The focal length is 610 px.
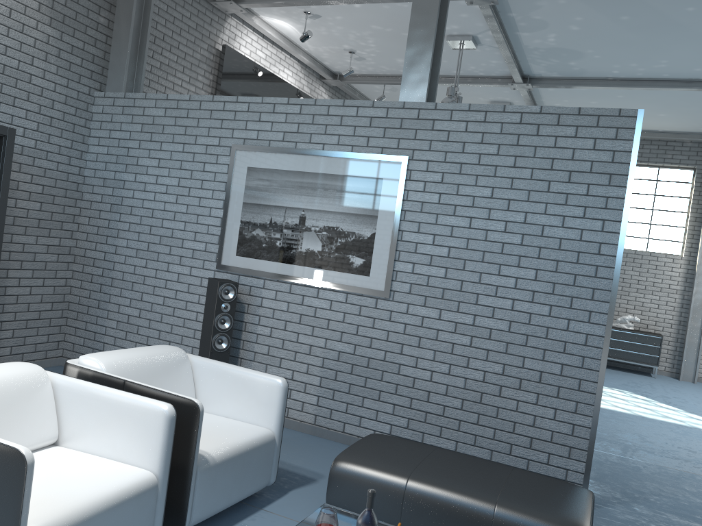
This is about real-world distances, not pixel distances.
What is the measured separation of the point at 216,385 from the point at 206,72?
4480mm

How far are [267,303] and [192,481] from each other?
83.2 inches

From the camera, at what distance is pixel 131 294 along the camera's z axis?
524 centimetres

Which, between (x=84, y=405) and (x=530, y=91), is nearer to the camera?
(x=84, y=405)

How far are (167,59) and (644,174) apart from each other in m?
8.15

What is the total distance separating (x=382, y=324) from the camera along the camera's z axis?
433 cm

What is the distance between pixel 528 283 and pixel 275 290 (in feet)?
6.20

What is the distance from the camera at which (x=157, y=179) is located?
17.0 ft

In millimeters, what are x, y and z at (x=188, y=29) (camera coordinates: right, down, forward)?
(-1735, -2495, 6479)

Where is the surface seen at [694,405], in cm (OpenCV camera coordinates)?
(439, 183, 777)

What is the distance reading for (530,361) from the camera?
3929 millimetres

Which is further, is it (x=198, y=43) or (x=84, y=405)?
(x=198, y=43)

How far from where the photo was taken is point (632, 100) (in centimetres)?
856

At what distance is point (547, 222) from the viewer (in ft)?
12.8

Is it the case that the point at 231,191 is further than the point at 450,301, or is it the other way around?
the point at 231,191

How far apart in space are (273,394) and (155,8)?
447cm

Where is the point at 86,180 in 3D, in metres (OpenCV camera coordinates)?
(-2.38, -0.74, 5.48)

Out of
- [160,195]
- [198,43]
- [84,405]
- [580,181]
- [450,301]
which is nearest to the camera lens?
[84,405]

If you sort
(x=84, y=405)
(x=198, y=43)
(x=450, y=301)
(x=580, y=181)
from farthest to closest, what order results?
(x=198, y=43), (x=450, y=301), (x=580, y=181), (x=84, y=405)

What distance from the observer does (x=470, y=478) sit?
3.07m

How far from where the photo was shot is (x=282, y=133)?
4702 millimetres

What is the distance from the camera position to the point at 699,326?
31.9ft

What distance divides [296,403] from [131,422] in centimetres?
208
